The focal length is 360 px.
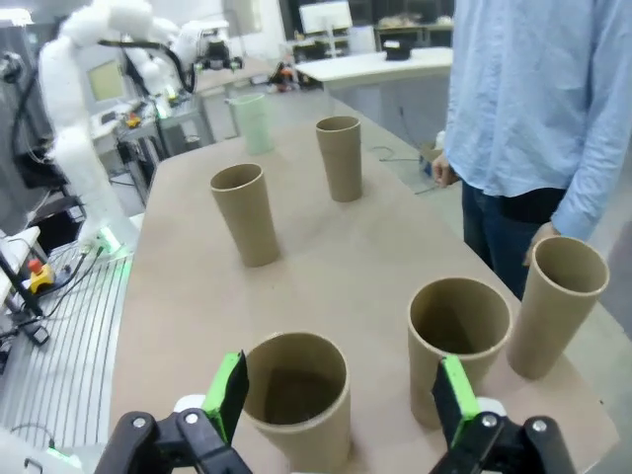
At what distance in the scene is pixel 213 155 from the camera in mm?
1064

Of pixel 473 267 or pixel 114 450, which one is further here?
pixel 473 267

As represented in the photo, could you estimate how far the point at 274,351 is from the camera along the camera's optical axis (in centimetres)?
28.5

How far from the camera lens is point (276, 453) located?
0.35m

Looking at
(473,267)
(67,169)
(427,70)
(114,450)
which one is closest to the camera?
(114,450)

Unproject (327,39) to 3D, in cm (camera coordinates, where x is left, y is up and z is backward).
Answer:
(-18.3, 347.1, -515.6)

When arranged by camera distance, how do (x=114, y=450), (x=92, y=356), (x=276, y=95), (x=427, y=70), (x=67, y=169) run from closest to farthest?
(x=114, y=450)
(x=92, y=356)
(x=67, y=169)
(x=427, y=70)
(x=276, y=95)

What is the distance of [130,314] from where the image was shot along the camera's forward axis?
0.56 m

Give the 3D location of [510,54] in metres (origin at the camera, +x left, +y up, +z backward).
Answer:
(-0.343, 0.344, -0.496)

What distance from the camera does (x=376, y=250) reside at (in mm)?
595

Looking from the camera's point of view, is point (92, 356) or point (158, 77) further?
point (158, 77)

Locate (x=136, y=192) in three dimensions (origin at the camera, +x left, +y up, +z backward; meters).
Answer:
(1.371, 0.434, -2.447)

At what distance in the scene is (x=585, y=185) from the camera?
1.567 ft

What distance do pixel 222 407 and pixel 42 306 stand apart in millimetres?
1057

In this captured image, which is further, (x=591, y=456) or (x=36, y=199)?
(x=36, y=199)

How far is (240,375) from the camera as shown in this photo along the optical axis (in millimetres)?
135

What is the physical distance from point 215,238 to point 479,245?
68.2cm

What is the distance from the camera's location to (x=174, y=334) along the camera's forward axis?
508 mm

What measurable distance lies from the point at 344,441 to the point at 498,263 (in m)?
0.66

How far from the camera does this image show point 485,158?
635 mm

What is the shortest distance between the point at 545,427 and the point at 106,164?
9.484 ft

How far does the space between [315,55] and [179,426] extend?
6199 mm

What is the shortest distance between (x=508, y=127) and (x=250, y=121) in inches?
26.04
